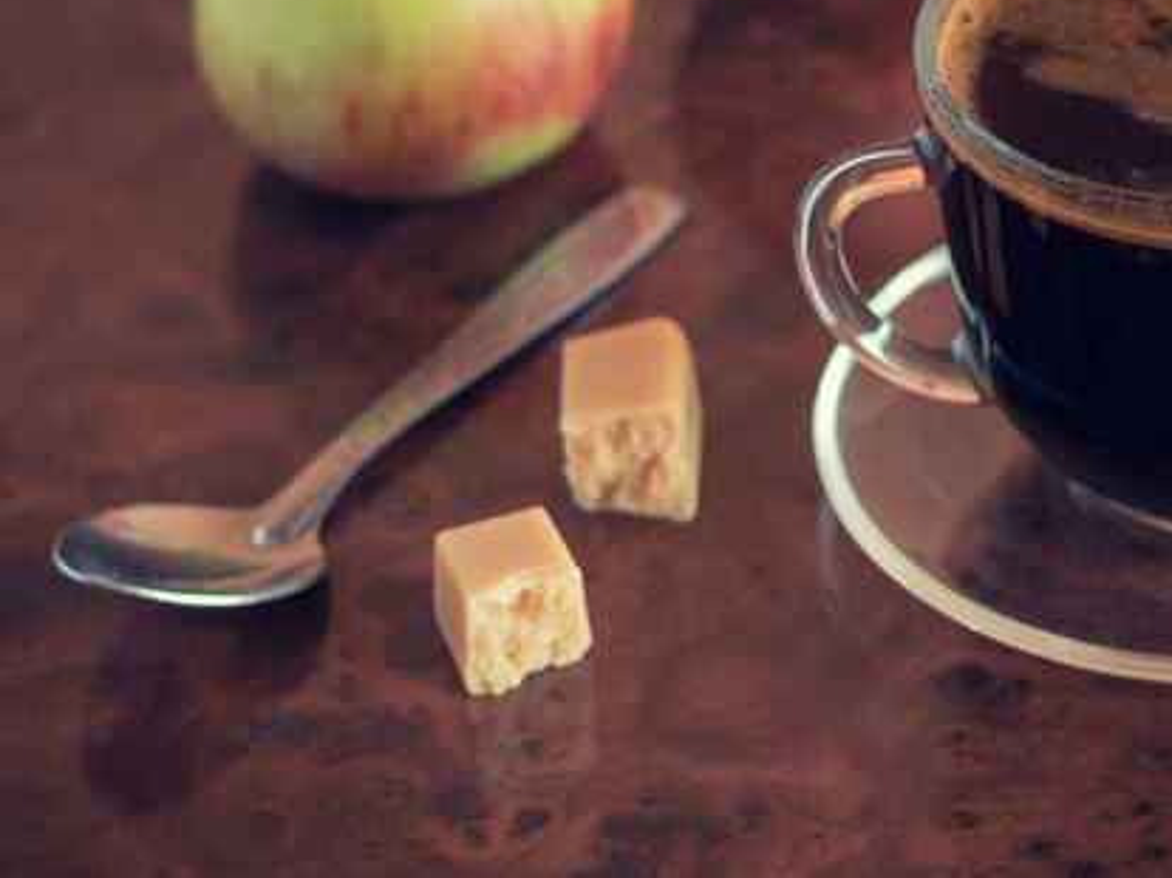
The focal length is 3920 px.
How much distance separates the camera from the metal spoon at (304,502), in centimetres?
About 62.4 centimetres from the camera.
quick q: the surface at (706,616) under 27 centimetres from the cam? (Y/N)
N
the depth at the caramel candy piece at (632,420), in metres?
The caramel candy piece at (632,420) sits about 0.618 metres away.
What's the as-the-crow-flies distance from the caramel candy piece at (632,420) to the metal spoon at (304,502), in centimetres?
That's roughly 5.5 centimetres.
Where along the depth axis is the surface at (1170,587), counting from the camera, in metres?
Its depth is about 0.601 metres.
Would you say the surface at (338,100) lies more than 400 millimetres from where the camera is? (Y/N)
Y
